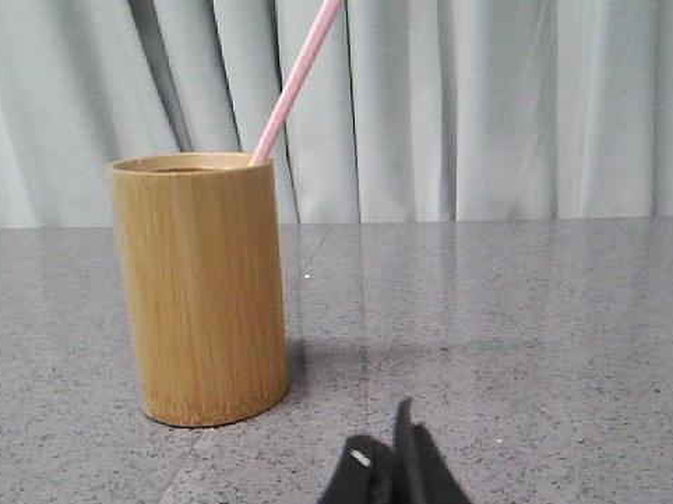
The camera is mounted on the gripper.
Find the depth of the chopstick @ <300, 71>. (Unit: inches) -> about 13.2 in
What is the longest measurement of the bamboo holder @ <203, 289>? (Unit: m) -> about 0.150 m
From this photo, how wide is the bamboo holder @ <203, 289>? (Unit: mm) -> about 75 mm
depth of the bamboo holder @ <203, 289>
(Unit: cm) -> about 33.1 cm
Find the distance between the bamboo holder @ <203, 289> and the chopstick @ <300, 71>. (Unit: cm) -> about 11.6 cm
